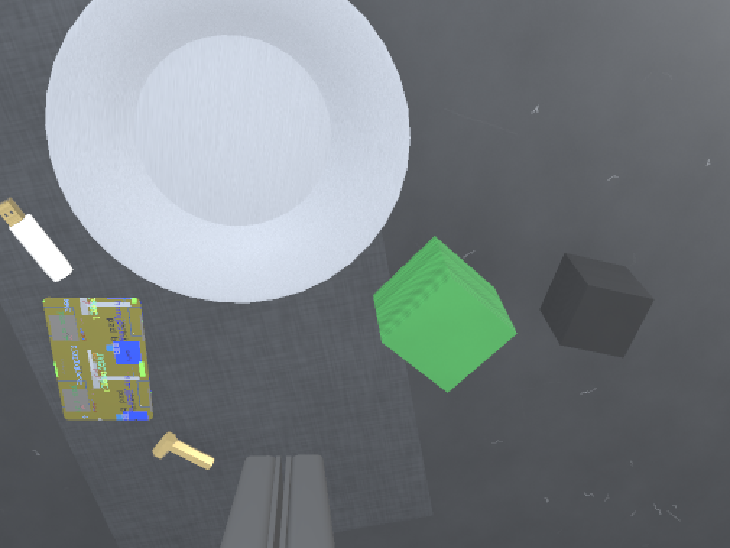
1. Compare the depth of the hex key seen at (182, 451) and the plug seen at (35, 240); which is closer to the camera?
the plug
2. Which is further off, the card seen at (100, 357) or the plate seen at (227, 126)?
the card
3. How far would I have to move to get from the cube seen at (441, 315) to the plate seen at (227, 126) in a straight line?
around 14.2 cm
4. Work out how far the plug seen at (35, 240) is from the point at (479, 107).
around 23.8 cm
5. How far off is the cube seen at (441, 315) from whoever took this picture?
around 36.1 cm
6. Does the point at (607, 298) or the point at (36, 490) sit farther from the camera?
the point at (36, 490)
